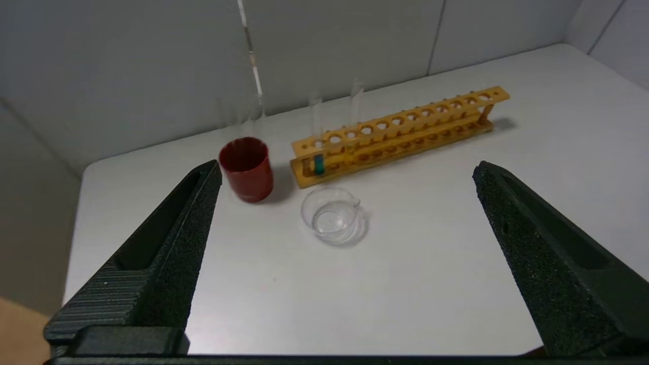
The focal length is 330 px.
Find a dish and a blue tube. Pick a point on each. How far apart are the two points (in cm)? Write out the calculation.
Dish: pixel (333, 215), depth ≈ 54.4 cm
Blue tube: pixel (318, 163), depth ≈ 57.5 cm
Gap in the image plane ≈ 9.1 cm
Depth gap = 57.5 - 54.4 = 3.1 cm
Straight-line distance = sqrt(gap in the image plane^2 + depth gap^2) = sqrt(9.1^2 + 3.1^2) = 9.6 cm
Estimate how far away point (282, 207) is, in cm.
56.1
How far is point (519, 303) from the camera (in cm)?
44.1
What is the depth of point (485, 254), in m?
0.49
